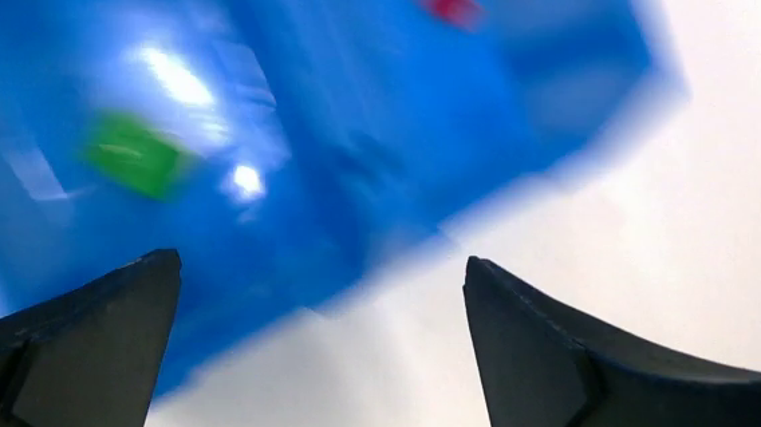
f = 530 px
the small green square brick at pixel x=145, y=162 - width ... 3.3 centimeters
